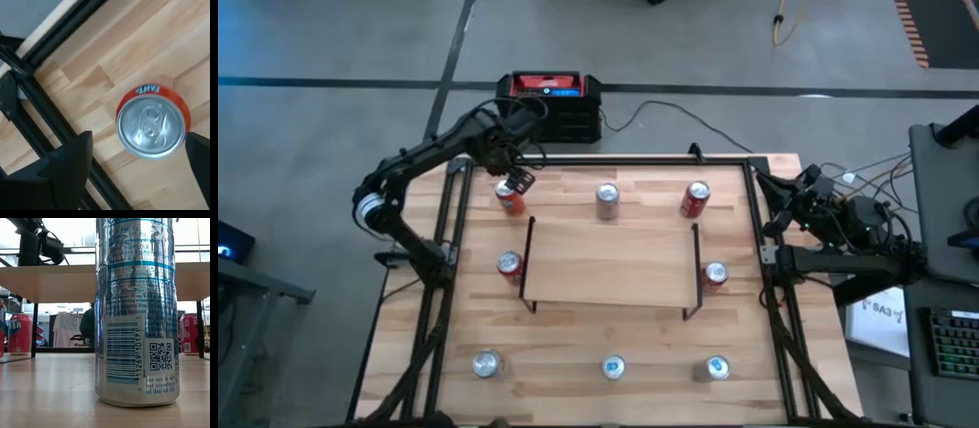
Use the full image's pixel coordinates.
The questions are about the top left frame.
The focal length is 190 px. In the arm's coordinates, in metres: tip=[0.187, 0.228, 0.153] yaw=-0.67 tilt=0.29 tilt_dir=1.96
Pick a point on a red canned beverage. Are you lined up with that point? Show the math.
Red canned beverage: pixel (153, 122)
Where the gripper would land: (153, 110)
Gap right in the picture ≈ 0.000 m
Gap up in the picture ≈ -0.011 m
Picture right, in the arm's axes = (cos(yaw), sin(yaw)) = (cos(-0.67), sin(-0.67)) = (0.784, -0.621)
Picture up, in the arm's axes = (-sin(yaw), cos(yaw)) = (0.621, 0.784)
Move = gap right * picture right + gap up * picture up = 0.000 * (0.784, -0.621) + (-0.011) * (0.621, 0.784) = (-0.007, -0.009) m
Goal = tip + move = (0.187, 0.228) + (-0.007, -0.009) = (0.180, 0.219) m
Length of the move = sqrt((-0.007)^2 + (-0.009)^2) = 0.011 m
Lined up (within 0.02 m)? 0.011 < 0.02, so yes
